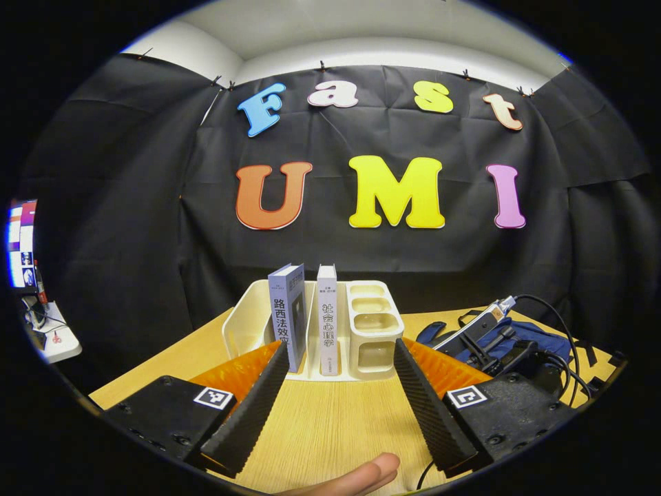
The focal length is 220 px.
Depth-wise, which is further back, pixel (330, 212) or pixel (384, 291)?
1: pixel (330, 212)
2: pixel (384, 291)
1
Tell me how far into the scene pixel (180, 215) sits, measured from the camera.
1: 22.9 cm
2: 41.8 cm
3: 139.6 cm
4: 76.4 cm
4
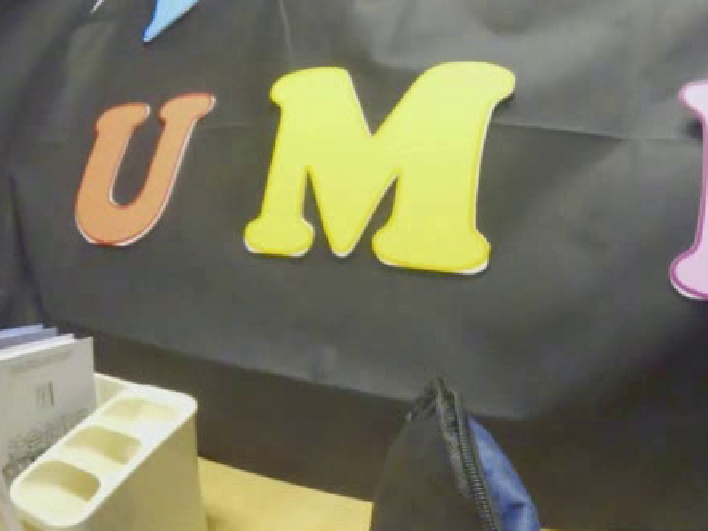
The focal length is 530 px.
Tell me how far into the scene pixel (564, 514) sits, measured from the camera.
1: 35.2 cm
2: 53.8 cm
2
